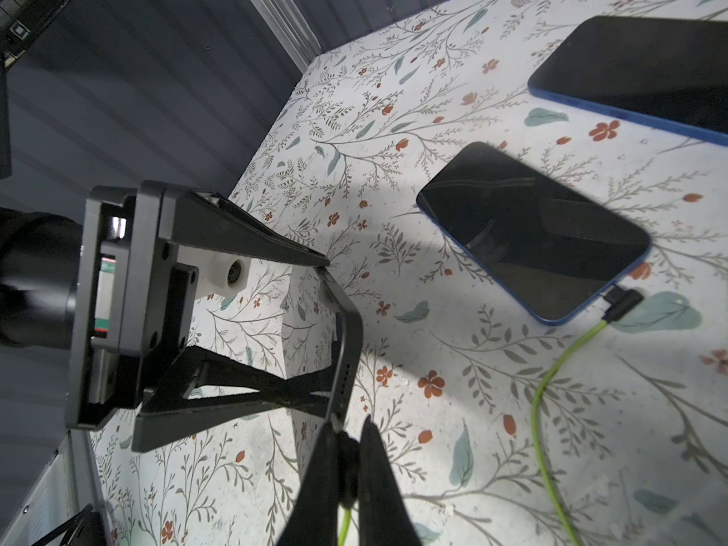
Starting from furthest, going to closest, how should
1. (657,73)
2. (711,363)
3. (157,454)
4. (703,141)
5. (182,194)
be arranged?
(157,454) > (657,73) > (703,141) > (711,363) > (182,194)

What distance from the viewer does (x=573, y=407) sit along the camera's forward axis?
0.529 ft

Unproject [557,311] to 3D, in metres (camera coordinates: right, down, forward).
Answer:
(0.110, 0.020, 0.179)

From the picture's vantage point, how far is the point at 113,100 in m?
0.441

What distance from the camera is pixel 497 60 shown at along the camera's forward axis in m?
0.311

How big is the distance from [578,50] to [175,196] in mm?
313

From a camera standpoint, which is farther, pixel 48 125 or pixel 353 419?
pixel 48 125

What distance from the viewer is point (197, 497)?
0.264 m

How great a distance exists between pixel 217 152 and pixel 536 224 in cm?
55.2

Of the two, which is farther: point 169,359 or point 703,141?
point 703,141

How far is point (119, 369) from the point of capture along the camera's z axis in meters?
0.130

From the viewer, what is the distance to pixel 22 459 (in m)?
0.427

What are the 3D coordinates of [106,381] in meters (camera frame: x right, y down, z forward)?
(-0.105, 0.041, 0.121)

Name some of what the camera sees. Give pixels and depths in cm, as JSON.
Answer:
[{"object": "floral tabletop", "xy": [473, 425], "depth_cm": 18.1}, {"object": "thin yellow-green wired earphones", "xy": [536, 396], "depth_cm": 16.8}]

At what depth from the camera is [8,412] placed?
410mm

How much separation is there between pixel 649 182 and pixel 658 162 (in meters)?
0.014

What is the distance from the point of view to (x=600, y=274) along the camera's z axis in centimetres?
17.6

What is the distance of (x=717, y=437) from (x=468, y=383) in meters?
0.100
